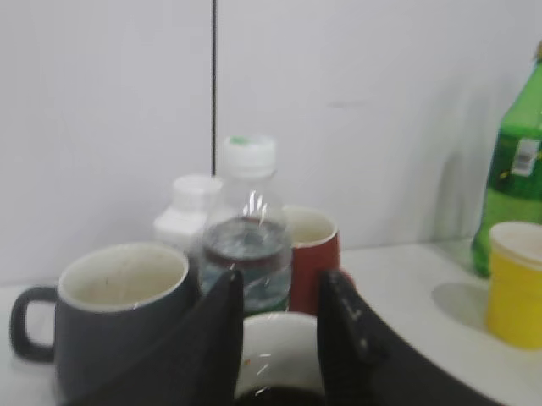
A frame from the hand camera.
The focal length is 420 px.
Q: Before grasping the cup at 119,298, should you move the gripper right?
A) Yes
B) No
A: B) No
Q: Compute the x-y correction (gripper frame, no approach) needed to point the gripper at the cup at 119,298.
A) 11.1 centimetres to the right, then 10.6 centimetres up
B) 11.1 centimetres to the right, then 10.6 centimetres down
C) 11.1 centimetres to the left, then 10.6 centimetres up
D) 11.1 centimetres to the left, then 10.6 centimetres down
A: D) 11.1 centimetres to the left, then 10.6 centimetres down
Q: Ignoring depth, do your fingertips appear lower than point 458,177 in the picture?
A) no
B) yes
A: B) yes
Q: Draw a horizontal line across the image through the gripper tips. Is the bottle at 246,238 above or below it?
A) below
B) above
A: B) above
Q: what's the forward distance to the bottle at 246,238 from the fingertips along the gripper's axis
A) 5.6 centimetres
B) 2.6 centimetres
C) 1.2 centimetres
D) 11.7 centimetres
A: D) 11.7 centimetres
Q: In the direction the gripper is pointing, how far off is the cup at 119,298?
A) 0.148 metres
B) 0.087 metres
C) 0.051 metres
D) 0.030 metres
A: A) 0.148 metres
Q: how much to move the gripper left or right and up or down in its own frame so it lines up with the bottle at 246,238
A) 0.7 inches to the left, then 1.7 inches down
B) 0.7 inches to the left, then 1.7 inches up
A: A) 0.7 inches to the left, then 1.7 inches down
